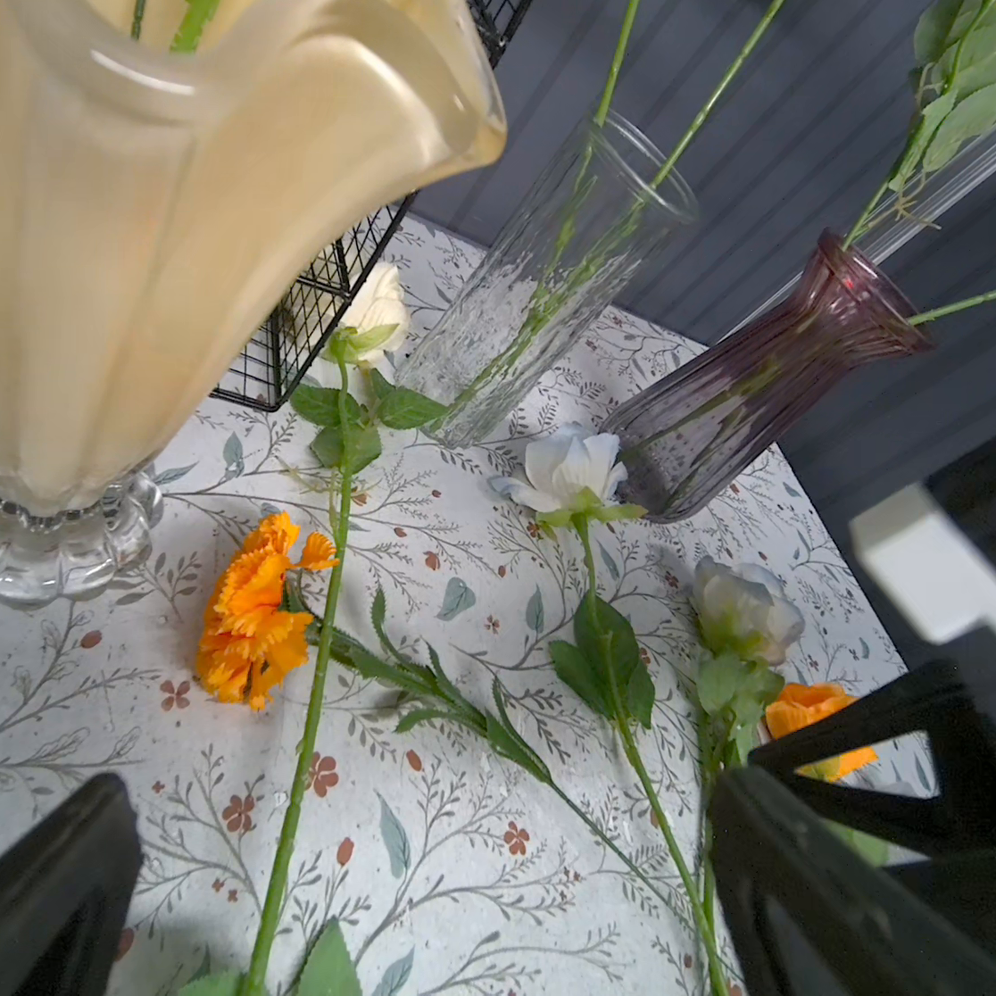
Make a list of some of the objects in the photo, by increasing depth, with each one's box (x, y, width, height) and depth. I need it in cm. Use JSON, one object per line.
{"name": "orange flower", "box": [196, 513, 143, 197], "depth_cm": 23.1}
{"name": "clear glass vase", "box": [397, 112, 300, 334], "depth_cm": 29.8}
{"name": "green flower stem", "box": [448, 196, 199, 218], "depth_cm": 33.4}
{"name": "white rose", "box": [338, 262, 73, 101], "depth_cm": 36.9}
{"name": "white rose", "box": [489, 424, 154, 101], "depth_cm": 38.5}
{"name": "white rose", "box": [691, 558, 113, 108], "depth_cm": 41.2}
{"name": "purple glass vase", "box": [602, 231, 332, 292], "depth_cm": 46.1}

